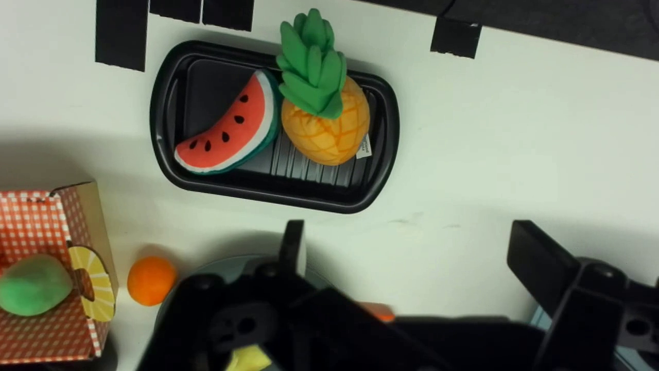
Looking at the spot at (194, 188) and the plush pineapple near (322, 100), what sits nearer the lens is the plush pineapple near (322, 100).
Measured from the camera, the black tray near (211, 93) is 40.4 cm away.
From the viewpoint of this photo, the spot at (421, 81) is 41.1 cm away.
In the real scene, the plush pineapple near (322, 100) and the black tray near (211, 93) are separated by 16.0 cm, point to point.
